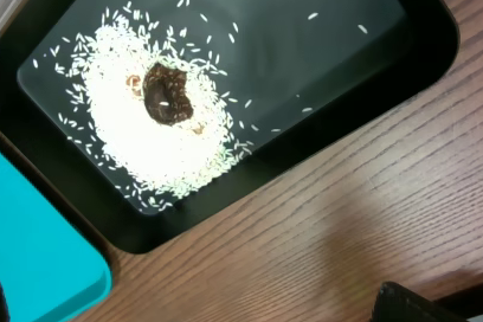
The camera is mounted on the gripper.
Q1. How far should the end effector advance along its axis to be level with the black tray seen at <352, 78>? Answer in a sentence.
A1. The fingertips would draw even with the black tray seen at <352, 78> after a forward move of 0.177 metres.

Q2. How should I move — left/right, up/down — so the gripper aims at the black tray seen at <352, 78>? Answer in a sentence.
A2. For the TCP to aim directly at the black tray seen at <352, 78>, the required in-plane correction is 0.105 metres to the right and 0.016 metres up.

